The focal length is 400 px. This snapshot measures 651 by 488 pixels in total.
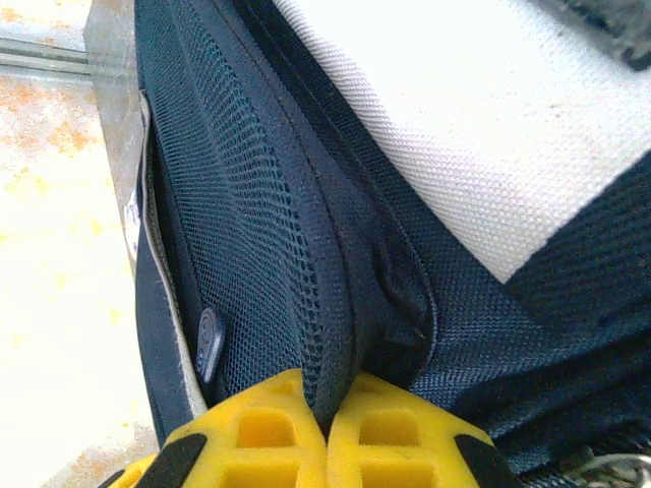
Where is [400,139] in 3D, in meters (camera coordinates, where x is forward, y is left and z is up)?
(0.090, -0.016, 0.023)

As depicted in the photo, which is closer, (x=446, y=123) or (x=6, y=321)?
(x=446, y=123)

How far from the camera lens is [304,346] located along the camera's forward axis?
0.075 metres

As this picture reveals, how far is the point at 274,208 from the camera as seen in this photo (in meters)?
0.084

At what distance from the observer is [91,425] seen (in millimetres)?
578

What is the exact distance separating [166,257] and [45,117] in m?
0.611

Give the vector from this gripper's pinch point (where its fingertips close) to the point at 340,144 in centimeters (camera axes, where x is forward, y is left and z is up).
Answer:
(1.3, -0.2, 6.1)

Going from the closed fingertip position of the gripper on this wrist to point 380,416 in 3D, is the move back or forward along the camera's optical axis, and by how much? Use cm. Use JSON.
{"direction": "back", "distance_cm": 2.2}

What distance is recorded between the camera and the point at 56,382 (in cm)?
56.0

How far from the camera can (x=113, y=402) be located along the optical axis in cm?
60.2

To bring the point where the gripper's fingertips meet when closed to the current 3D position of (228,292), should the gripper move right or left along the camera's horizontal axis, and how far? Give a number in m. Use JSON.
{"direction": "left", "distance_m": 0.031}

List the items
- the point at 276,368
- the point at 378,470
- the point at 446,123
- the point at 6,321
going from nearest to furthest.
the point at 378,470 → the point at 446,123 → the point at 276,368 → the point at 6,321

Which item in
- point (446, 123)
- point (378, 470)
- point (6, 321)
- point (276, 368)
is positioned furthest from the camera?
point (6, 321)

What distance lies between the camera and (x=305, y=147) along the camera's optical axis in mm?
84

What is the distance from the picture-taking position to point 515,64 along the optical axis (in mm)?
73

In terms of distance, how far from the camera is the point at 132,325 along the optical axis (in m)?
0.636

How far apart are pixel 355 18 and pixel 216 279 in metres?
0.084

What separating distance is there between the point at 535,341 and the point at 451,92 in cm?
5.4

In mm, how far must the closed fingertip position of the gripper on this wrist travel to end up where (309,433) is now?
30

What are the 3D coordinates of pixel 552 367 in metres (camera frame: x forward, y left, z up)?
(0.081, -0.046, -0.026)

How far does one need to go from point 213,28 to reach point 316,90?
0.106ft

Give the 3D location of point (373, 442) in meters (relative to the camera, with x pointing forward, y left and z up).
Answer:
(0.071, -0.008, -0.036)

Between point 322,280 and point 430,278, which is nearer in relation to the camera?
point 322,280

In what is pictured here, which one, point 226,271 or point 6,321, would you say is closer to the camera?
point 226,271

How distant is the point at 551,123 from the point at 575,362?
1.85 inches

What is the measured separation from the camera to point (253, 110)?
90mm

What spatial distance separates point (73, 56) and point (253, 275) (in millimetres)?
698
